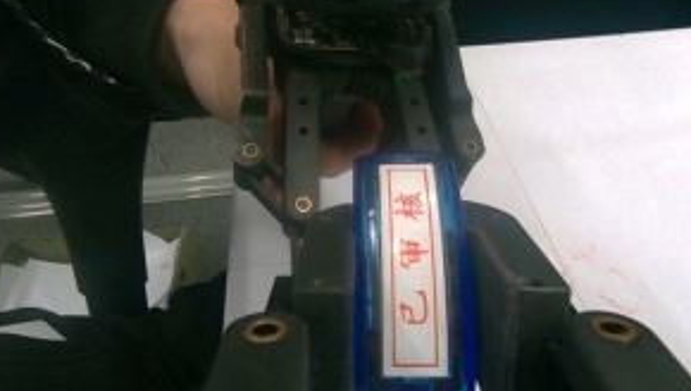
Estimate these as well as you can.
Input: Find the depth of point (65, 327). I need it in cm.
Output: ~33.6 centimeters.
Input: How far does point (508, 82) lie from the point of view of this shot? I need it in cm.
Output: ~45.5 centimeters.
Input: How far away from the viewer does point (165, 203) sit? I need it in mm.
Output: ~1346 millimeters.
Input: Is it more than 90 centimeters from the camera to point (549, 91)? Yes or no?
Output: No.
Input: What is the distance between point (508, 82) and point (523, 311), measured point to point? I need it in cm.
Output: ~41.7 centimeters.
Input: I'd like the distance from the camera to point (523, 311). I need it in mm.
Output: ~72 millimeters.
